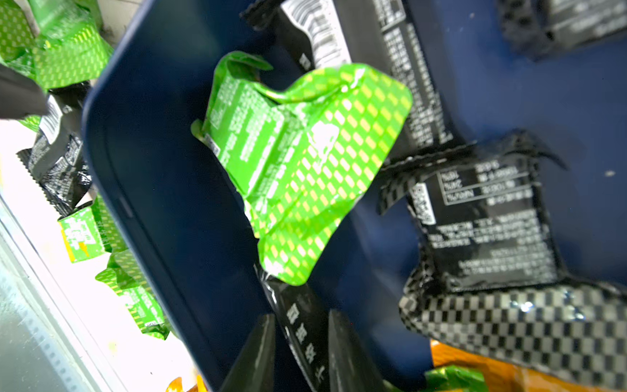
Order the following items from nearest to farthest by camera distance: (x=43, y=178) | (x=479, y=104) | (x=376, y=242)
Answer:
1. (x=479, y=104)
2. (x=376, y=242)
3. (x=43, y=178)

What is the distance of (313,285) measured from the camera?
0.12 metres

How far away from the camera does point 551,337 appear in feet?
0.26

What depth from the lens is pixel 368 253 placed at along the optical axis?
0.11 m

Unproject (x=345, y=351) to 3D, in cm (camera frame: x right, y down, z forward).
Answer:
(0.9, 4.2, 7.2)

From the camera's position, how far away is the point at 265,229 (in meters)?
0.08

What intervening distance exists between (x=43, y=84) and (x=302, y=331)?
19.5cm

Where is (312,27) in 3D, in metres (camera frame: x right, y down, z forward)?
(0.000, -0.049, 0.074)

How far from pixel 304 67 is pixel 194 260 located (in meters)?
0.08

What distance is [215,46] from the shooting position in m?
0.08

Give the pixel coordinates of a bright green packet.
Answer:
(303, 163)

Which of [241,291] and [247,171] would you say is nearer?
[247,171]

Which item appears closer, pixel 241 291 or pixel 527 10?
pixel 527 10

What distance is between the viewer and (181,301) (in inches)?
3.33

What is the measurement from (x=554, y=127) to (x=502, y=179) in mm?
29

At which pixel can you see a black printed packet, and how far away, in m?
[308, 347], 0.093 m

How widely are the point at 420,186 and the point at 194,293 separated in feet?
0.29

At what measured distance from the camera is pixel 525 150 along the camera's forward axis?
0.235 ft

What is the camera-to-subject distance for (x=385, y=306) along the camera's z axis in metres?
0.12
